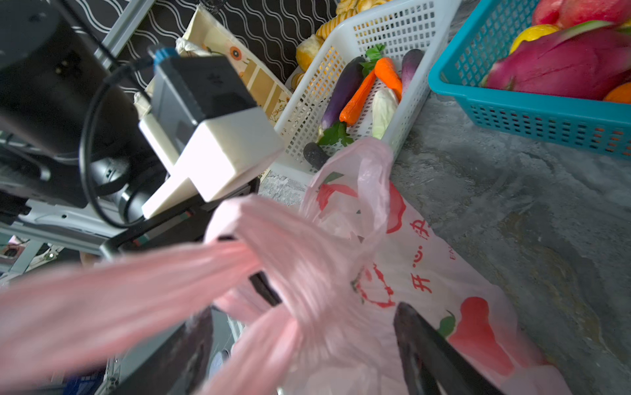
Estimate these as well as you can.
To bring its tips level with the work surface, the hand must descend 24.4 centimetres.
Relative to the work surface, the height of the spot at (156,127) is 31.4 centimetres.
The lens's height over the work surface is 32.9 centimetres.
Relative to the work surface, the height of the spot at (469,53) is 8.2 centimetres.
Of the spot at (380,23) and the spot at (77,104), the spot at (380,23) is lower.
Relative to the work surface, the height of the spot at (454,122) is 0.0 centimetres.
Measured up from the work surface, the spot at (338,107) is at 4.1 centimetres.
